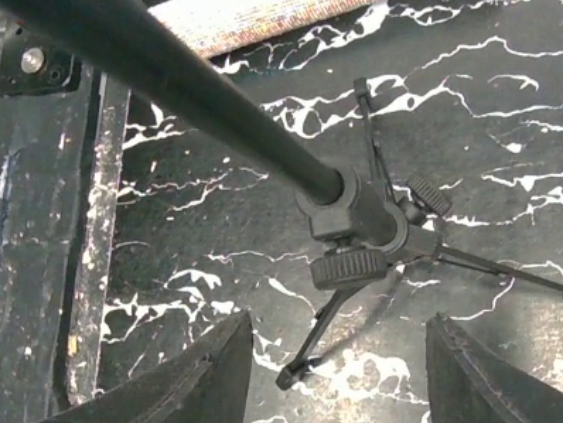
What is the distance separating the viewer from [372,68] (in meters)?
0.341

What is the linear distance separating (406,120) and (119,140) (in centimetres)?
20.3

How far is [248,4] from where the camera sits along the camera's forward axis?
341 millimetres

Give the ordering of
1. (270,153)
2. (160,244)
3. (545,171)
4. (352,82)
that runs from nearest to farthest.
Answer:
1. (270,153)
2. (545,171)
3. (352,82)
4. (160,244)

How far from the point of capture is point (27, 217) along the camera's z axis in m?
0.422

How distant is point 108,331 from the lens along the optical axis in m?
0.370

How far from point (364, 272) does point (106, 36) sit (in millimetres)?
123

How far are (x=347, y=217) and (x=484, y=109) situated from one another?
7.17 inches

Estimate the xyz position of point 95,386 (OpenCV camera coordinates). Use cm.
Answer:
(-12.1, 11.4, 36.7)

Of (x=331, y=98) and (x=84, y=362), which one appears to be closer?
(x=331, y=98)

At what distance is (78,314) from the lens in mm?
391

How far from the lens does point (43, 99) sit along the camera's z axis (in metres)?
0.442

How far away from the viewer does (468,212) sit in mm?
298

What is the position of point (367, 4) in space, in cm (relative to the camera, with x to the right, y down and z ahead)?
(5.4, -12.9, 35.4)

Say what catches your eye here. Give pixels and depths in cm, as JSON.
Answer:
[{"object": "tripod hub", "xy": [357, 212], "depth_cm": 16.7}]

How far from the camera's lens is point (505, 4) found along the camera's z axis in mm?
318

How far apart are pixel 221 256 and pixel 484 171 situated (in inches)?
6.52

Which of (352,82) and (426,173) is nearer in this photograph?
(426,173)
